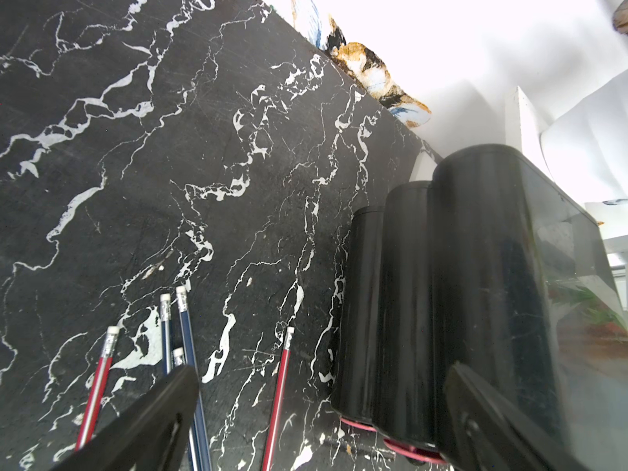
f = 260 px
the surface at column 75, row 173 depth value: 21.1 cm
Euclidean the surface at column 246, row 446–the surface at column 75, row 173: 24.4 cm
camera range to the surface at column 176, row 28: 28.8 cm
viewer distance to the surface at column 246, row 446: 21.9 cm
